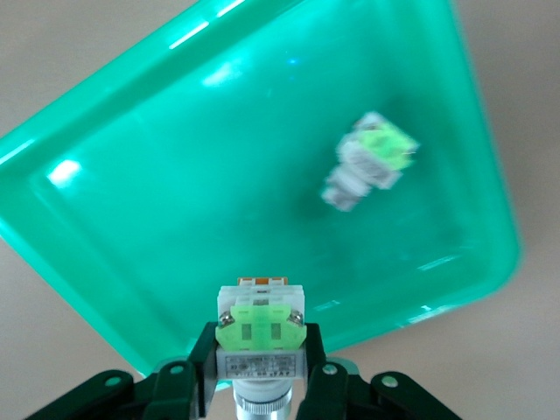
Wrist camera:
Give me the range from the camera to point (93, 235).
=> 27.7 centimetres
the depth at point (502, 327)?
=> 30.4 centimetres
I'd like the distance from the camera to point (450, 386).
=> 34.0 centimetres
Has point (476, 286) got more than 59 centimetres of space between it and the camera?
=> No
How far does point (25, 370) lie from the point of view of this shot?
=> 35.4 centimetres
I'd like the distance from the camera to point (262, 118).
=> 23.1 centimetres
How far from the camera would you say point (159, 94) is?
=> 22.7 centimetres
